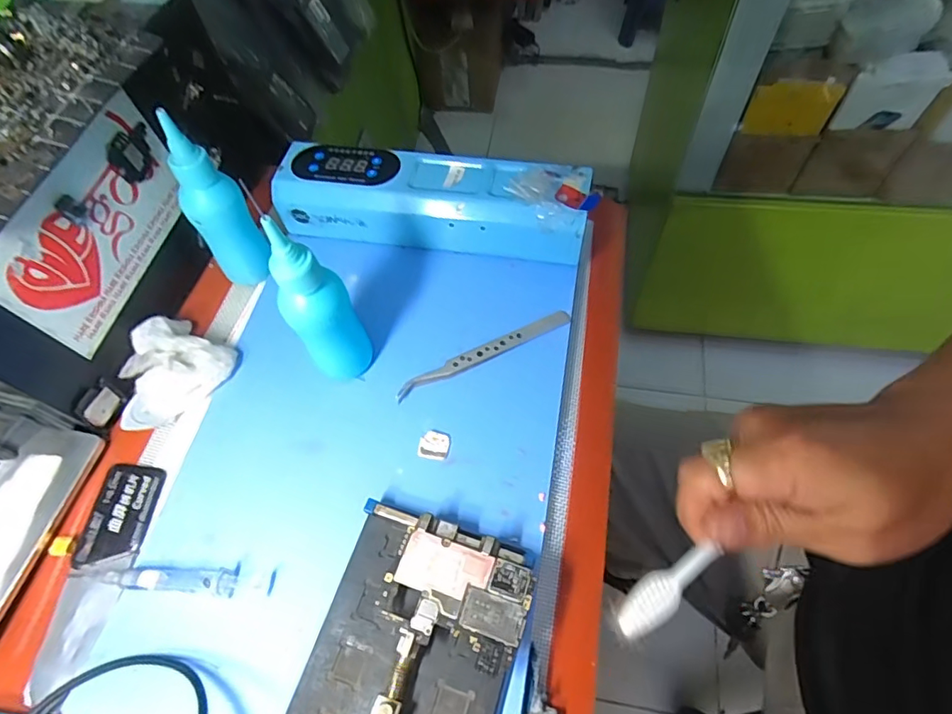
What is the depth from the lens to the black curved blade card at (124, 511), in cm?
29.1
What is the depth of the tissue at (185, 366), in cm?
31.6
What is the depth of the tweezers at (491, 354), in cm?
32.1
